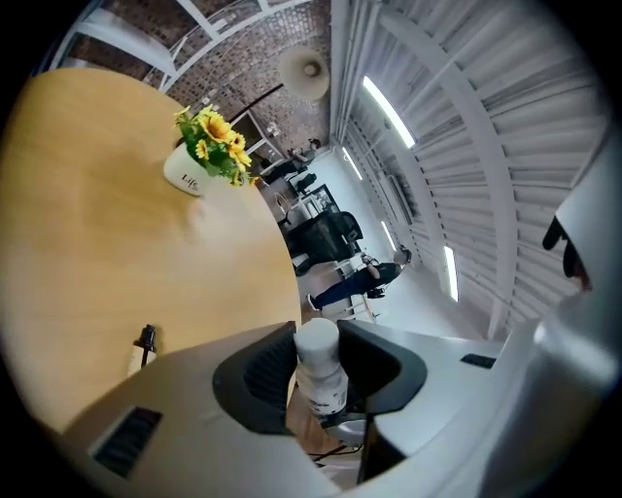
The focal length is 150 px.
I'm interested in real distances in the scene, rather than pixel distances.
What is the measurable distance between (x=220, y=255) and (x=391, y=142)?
3275mm

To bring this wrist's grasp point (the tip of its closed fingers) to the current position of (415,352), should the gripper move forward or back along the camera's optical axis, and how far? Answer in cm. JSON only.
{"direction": "back", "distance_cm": 5.5}

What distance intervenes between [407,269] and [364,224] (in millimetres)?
2300

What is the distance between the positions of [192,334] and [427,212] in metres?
3.554

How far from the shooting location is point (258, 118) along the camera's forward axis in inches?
83.22

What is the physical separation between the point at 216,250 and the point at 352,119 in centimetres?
489.7

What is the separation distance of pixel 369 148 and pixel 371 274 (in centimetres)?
347.2

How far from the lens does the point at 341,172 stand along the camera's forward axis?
457.7 centimetres

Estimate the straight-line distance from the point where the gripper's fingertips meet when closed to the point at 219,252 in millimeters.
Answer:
307

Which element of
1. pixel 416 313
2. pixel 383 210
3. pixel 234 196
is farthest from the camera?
pixel 383 210

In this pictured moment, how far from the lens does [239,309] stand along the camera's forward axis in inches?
11.21

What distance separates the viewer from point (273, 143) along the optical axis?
93.00 inches

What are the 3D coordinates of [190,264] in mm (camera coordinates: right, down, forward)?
(-233, 37, 229)

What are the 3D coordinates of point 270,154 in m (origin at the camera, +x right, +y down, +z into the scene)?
(-1.269, -2.637, 3.801)

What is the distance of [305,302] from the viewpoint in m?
2.253

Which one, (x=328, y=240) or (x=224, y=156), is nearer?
(x=224, y=156)

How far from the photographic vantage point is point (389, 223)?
4768 mm

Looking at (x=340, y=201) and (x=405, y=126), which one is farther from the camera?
(x=340, y=201)

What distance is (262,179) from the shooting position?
3.279 metres

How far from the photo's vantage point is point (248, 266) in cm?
38.6

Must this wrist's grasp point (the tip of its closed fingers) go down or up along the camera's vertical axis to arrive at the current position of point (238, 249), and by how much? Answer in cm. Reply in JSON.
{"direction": "up", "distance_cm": 3.9}

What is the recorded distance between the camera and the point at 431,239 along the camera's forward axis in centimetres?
274.0

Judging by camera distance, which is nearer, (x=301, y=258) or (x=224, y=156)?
(x=224, y=156)

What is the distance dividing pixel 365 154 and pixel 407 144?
7.698 ft

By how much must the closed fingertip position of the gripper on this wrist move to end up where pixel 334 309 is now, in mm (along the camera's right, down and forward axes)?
(493, 1537, 3255)

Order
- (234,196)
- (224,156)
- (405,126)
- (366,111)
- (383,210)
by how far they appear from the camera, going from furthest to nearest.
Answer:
1. (383,210)
2. (366,111)
3. (405,126)
4. (234,196)
5. (224,156)

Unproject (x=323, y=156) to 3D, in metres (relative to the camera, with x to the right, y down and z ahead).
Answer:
(0.302, -2.968, 4.492)
